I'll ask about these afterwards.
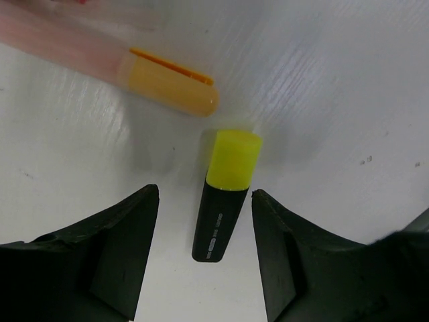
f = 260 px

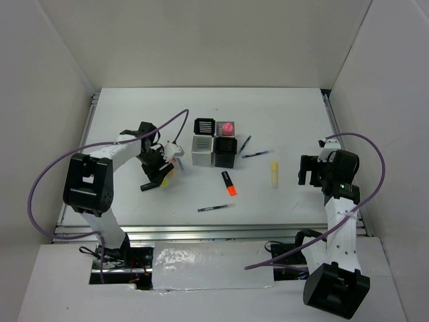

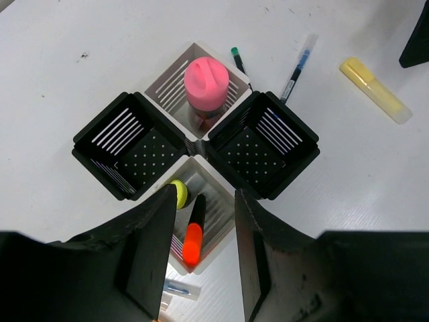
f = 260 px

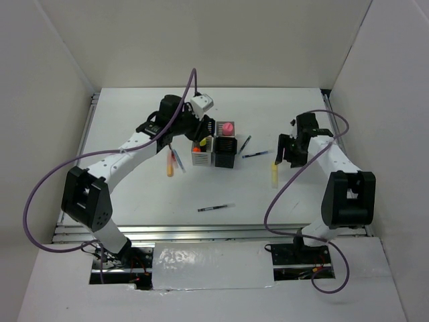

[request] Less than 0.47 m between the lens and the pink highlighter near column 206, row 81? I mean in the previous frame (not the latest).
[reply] yep
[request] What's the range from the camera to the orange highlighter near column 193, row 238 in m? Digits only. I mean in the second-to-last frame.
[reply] 0.251
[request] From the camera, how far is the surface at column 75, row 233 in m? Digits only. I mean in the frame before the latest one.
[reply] 0.333
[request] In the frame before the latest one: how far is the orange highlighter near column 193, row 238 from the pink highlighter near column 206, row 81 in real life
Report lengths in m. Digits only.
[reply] 0.144
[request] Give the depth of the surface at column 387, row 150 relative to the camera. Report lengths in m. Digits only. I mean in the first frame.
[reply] 0.172
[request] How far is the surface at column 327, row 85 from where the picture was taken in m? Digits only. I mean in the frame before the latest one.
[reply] 0.376
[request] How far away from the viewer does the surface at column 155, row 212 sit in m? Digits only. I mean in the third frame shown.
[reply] 0.103
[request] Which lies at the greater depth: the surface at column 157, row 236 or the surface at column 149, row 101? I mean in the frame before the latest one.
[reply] surface at column 149, row 101
